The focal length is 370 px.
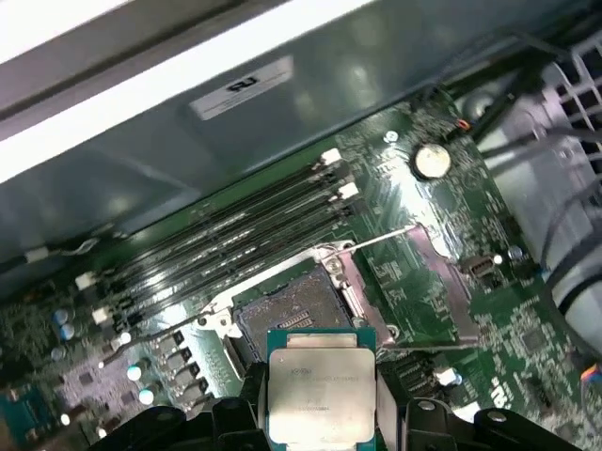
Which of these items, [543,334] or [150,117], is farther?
[543,334]

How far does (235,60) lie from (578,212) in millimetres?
255

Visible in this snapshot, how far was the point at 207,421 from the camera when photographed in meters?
0.11

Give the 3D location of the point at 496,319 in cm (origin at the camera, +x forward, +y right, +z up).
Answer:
(22.0, 11.7, -5.3)

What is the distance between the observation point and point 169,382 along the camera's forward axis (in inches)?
8.38

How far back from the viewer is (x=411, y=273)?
0.719ft

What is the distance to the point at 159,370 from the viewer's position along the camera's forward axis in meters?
0.21

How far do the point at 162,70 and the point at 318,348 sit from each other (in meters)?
0.12

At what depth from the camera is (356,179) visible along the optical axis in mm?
219

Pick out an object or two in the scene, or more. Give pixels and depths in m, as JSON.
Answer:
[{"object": "cpu", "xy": [320, 381], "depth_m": 0.149}]

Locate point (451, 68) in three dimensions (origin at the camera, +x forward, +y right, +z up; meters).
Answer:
(0.206, 0.084, 0.091)

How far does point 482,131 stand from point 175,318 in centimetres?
21.8

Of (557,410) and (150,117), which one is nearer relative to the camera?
(150,117)

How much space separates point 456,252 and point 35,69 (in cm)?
21.3

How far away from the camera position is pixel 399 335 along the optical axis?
0.22m

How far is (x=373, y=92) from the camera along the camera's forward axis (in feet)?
0.58

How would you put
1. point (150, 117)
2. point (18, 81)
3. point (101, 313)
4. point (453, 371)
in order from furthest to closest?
point (453, 371) > point (101, 313) > point (150, 117) > point (18, 81)

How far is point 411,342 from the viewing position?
219 millimetres
